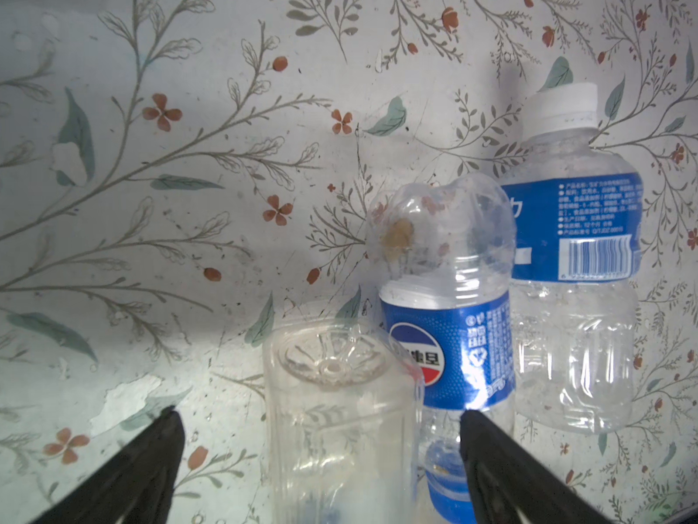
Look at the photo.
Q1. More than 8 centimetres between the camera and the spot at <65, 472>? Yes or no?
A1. yes

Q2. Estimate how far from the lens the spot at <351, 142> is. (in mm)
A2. 150 millimetres

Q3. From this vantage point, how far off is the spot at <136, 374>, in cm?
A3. 12.4 centimetres

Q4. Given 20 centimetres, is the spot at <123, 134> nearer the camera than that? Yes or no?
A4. yes

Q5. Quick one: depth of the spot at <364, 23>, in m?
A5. 0.147 metres

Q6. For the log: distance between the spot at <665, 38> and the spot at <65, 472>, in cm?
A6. 43.9 centimetres

